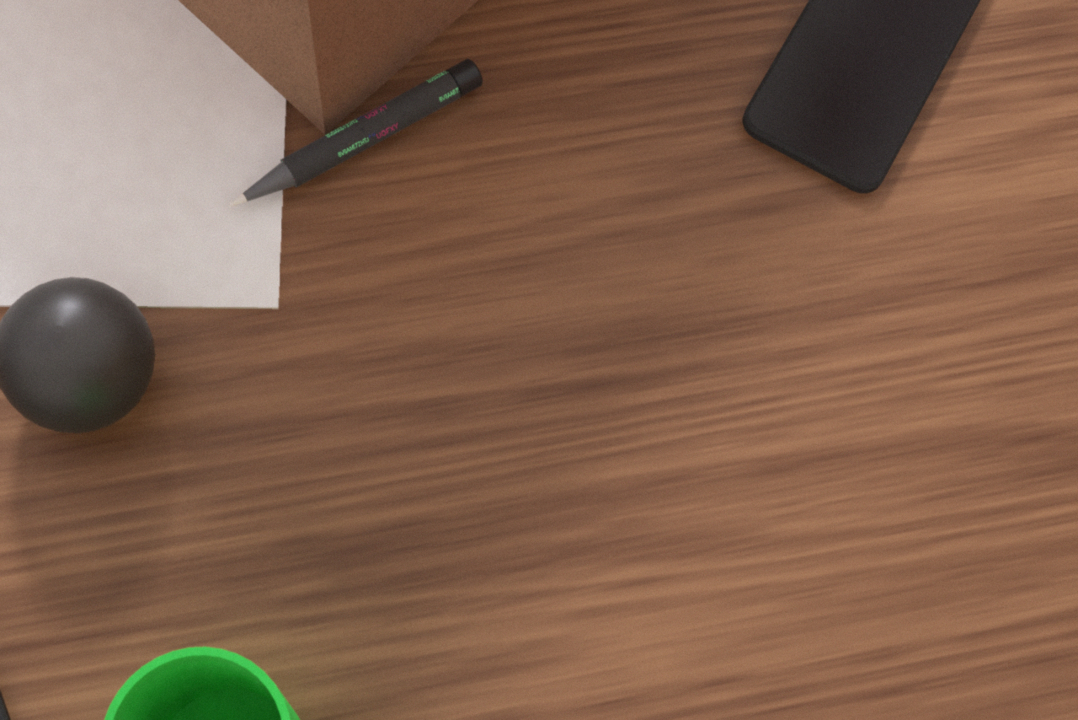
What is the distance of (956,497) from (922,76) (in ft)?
0.687

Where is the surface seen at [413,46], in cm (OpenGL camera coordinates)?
(-6.0, 15.0, -76.8)

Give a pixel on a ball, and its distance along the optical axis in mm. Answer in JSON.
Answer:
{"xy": [75, 355], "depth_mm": 655}

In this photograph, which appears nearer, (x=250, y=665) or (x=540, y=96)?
(x=250, y=665)

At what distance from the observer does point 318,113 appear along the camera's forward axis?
0.745 m

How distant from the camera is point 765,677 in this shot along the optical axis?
697mm

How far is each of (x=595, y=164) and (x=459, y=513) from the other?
0.598 feet

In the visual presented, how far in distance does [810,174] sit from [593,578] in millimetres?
225

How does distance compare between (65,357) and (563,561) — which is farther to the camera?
(563,561)

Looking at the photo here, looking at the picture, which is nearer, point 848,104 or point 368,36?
point 368,36

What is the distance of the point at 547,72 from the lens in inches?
30.82

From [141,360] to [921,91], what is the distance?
0.393 m

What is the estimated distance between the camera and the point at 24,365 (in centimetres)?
65.6

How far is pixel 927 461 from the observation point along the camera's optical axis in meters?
0.733

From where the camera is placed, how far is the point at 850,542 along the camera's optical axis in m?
0.718

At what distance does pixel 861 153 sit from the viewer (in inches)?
30.35

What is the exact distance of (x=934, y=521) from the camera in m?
0.724

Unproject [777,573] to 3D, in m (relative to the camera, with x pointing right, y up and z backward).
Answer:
(0.106, -0.095, -0.712)
